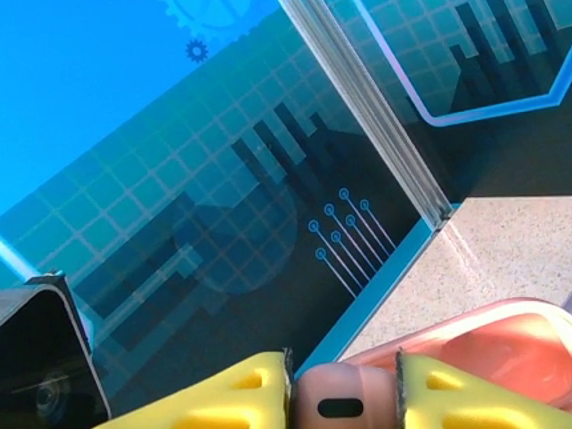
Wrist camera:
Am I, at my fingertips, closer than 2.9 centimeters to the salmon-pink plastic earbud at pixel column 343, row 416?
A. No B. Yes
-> B
